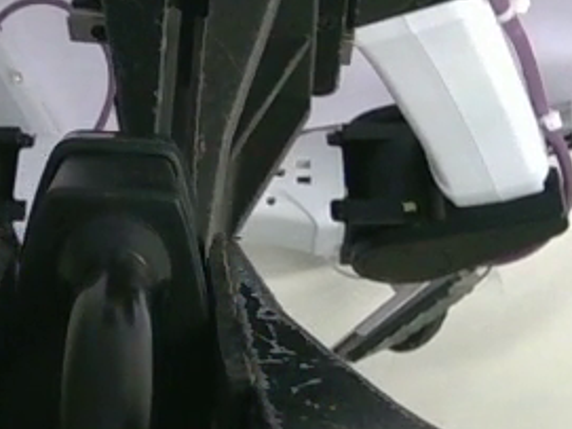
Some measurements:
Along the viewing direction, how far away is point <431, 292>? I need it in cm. 81.6
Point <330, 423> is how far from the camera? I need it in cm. 7.8
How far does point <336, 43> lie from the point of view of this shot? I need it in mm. 234
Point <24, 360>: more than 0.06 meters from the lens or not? Yes
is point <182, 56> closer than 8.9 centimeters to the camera No
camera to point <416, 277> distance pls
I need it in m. 0.546
